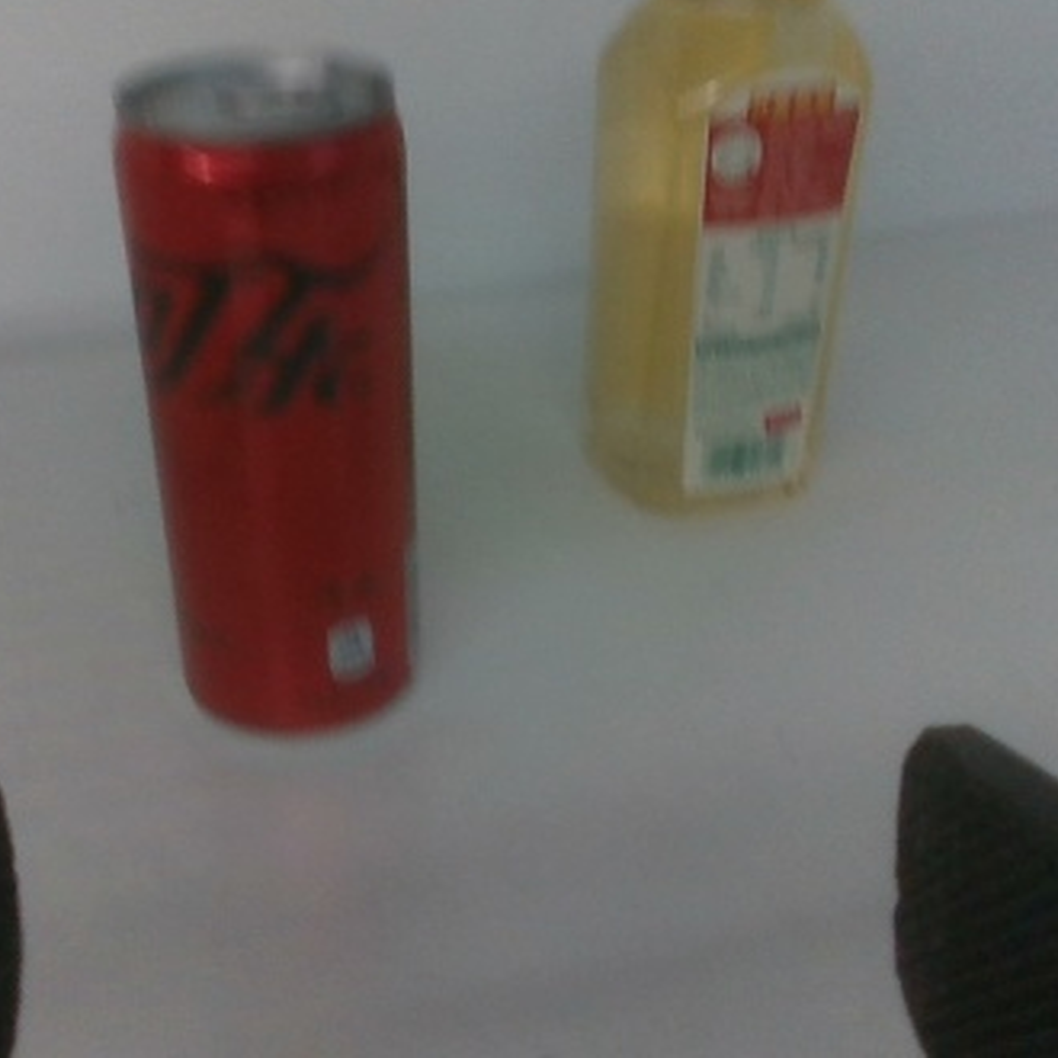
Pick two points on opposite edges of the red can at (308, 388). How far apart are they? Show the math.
Physical size ≈ 5.4 cm
Opposite edges: (147, 406), (409, 377)
Size in the image = √((409 − 147)² + (406 − 377)²) = 264 px
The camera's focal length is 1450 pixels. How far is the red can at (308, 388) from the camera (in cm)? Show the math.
Depth = focal length × physical size / size in the image = 1450 × 5.4 / 264 = 29.7 cm
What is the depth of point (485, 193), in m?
0.563
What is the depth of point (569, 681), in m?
0.368
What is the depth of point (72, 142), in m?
0.512
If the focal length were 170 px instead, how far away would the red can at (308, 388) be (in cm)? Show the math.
Depth = focal length × physical size / size in the image = 170 × 5.4 / 264 = 3.5 cm
